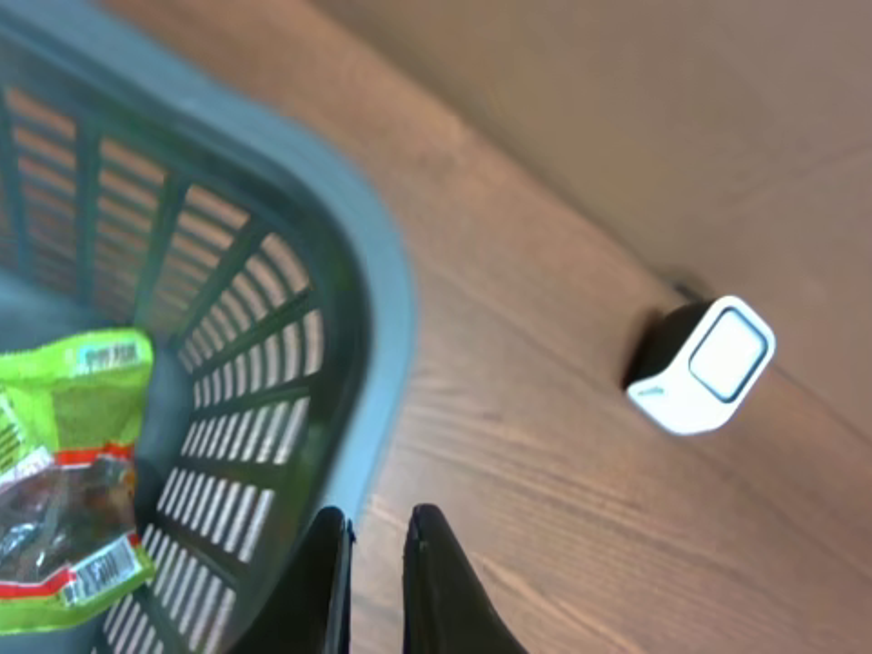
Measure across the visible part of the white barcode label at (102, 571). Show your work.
True size ≈ 4.1 cm
Endpoints: (64, 594), (132, 554)
Size in the image = sqrt((132 - 64)^2 + (594 - 554)^2) = 79 px
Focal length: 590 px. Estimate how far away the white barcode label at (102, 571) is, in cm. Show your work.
Depth = focal length * true size / size in the image = 590 * 4.1 / 79 = 30.6 cm
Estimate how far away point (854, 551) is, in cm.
71.9
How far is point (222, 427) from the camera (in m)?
0.318
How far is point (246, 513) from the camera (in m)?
0.245
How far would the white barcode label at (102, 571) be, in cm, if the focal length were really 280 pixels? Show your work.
Depth = focal length * true size / size in the image = 280 * 4.1 / 79 = 14.5 cm
